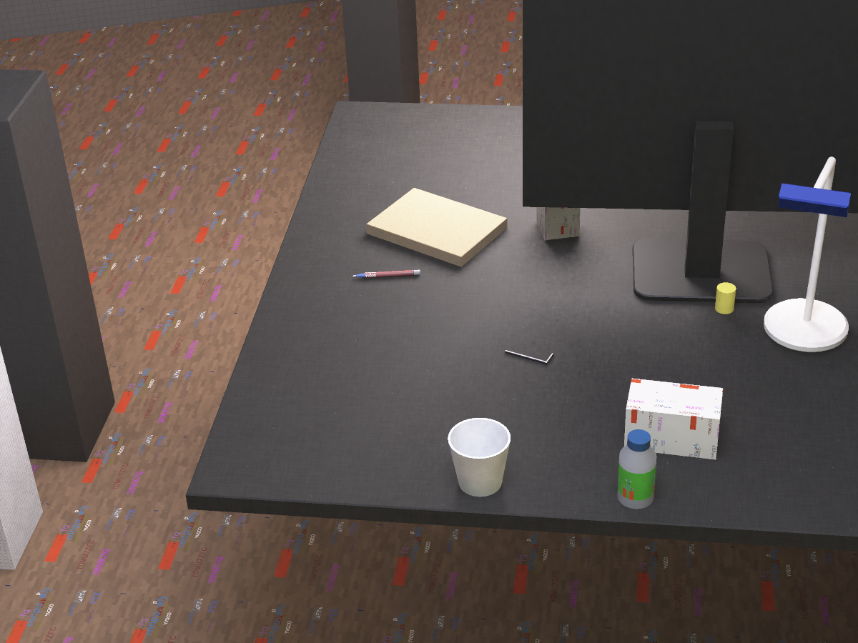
Q1. If I drew a straight line from point 259,218 to the monitor at pixel 688,121, how long would it be?
A1. The direct distance between point 259,218 and the monitor at pixel 688,121 works out to 6.2 feet.

Q2. Could you check which is nearer to the camera, the bottle at pixel 637,471 or the hex key at pixel 530,358?
A2. In the depth comparison of the bottle at pixel 637,471 and the hex key at pixel 530,358, the closer one is the bottle.

Q3. Along the viewing direction, how far away is the cylinder at pixel 725,298?
A3. The depth of the cylinder at pixel 725,298 is 7.6 feet.

Q4. Report the depth value at point 226,596.
A4. Point 226,596 has a depth from the camera of 9.3 feet.

Q5. What's the distance between the bottle at pixel 637,471 and the cylinder at pixel 725,298?
A5. The estimated distance from the cylinder at pixel 725,298 to the bottle at pixel 637,471 is 1.6 feet.

Q6. Is the monitor at pixel 688,121 more than 4.4 feet from where the picture was taken? Answer yes or no.
A6. yes

